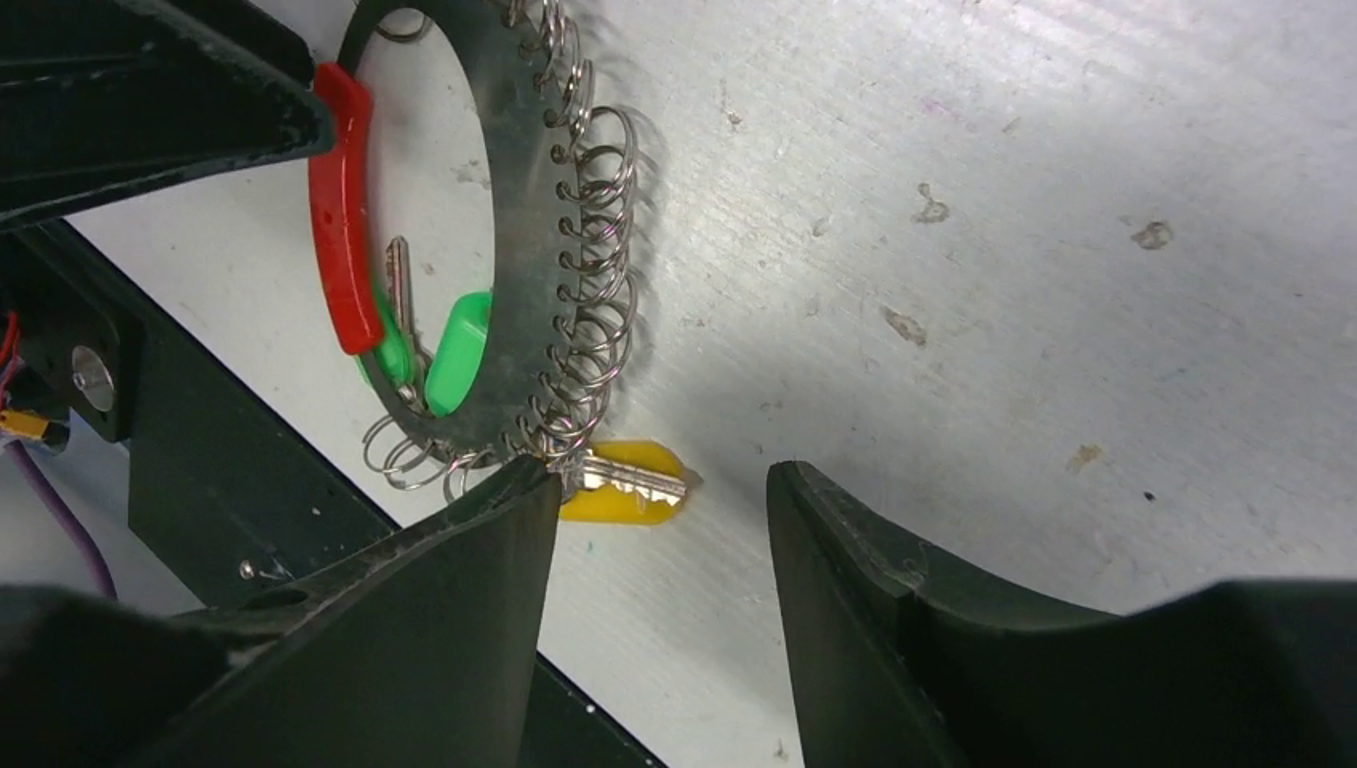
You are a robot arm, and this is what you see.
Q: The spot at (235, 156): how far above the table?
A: 4.3 centimeters.
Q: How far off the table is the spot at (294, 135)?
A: 3.2 centimeters.
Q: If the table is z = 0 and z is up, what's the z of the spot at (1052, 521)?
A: 0.0 centimeters.
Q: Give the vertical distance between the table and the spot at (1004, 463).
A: 0.0 centimeters.
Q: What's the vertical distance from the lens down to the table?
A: 14.5 centimeters.
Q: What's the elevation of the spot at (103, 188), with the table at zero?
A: 6.7 centimeters.
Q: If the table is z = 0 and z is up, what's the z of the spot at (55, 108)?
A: 7.1 centimeters.
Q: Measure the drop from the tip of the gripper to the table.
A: 2.6 centimeters.
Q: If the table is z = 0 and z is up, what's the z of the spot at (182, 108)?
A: 5.2 centimeters.
